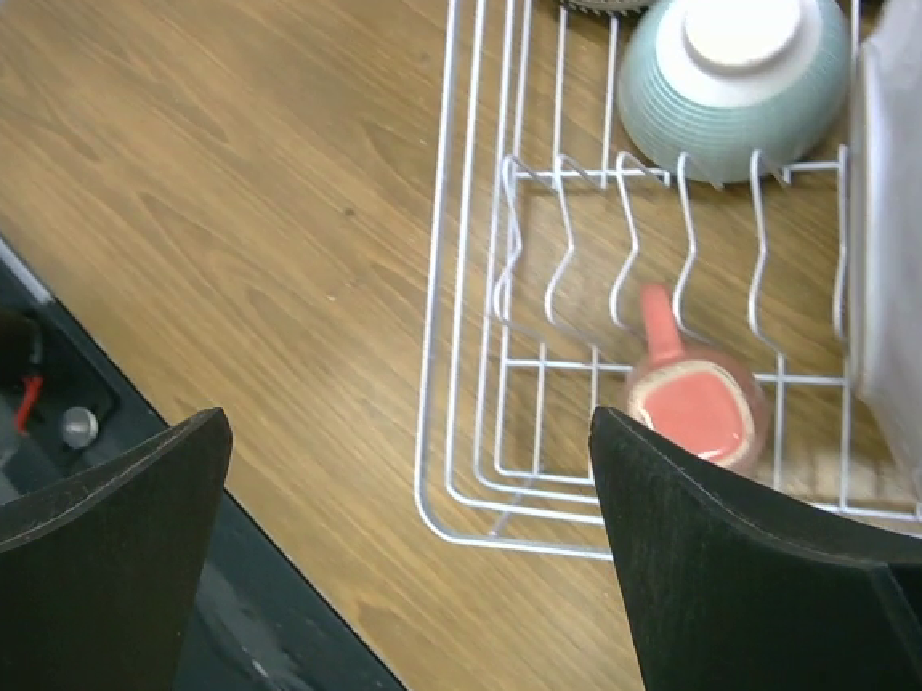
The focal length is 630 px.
Is less or more of the cup @ x=693, y=393 found on the photo's right half than on its left half?
More.
To set a cup down right next to the cup @ x=693, y=393, which side of the image should it go on, right or left?
Right.
